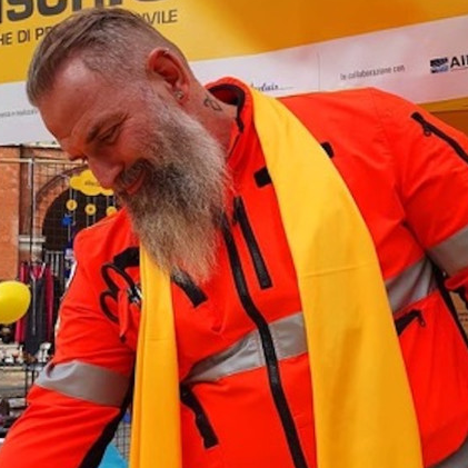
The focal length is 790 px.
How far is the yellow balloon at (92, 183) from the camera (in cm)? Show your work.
Edge pixels: (88, 170), (88, 195)
Physical size ≈ 29.9 cm
Apparent size = 195 - 170 = 25 px
Depth = focal length × physical size / apparent size = 790 × 29.9 / 25 = 944.8 cm
